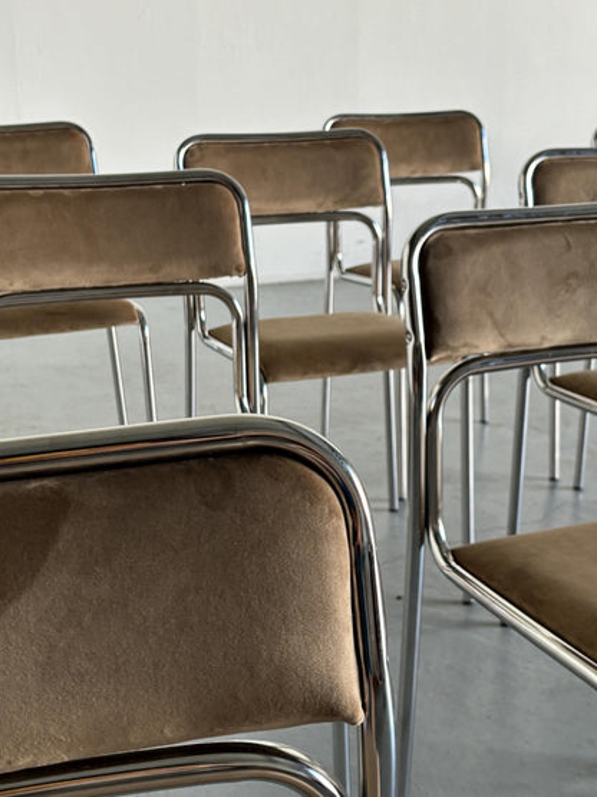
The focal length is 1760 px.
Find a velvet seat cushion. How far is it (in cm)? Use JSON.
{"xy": [327, 345], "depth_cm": 345.7}
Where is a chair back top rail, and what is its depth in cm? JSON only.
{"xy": [297, 168], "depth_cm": 378.0}
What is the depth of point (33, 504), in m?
1.909
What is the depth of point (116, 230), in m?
3.092
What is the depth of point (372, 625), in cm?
199.4
